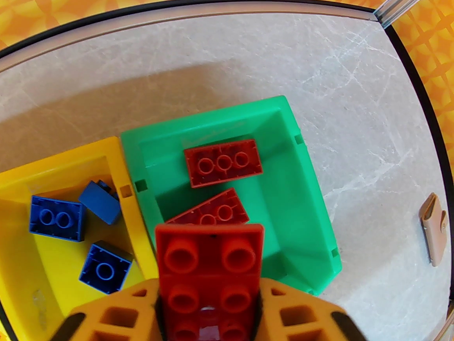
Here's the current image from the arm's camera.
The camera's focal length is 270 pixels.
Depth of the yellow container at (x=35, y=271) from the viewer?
From where the picture was taken, the yellow container at (x=35, y=271) is about 6.7 inches away.

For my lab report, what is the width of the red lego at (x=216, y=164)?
Width-wise, the red lego at (x=216, y=164) comes in at 1.2 inches.

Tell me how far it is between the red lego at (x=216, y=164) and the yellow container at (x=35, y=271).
The red lego at (x=216, y=164) and the yellow container at (x=35, y=271) are 7.2 inches apart.

